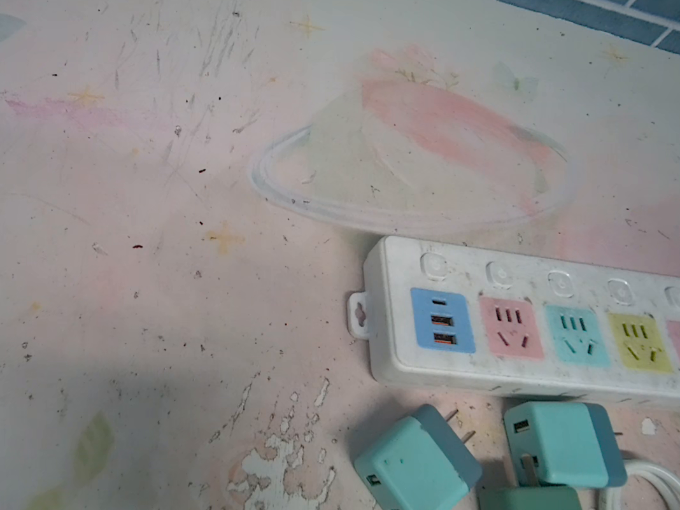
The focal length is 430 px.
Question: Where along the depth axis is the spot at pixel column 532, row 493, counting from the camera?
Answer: 22.1 cm

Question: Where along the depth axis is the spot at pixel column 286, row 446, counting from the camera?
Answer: 21.5 cm

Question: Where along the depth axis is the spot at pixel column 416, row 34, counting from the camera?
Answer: 45.0 cm

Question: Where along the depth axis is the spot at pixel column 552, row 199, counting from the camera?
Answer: 39.1 cm

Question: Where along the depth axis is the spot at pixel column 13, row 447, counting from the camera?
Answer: 16.9 cm

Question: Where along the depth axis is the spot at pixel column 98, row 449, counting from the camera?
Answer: 18.2 cm

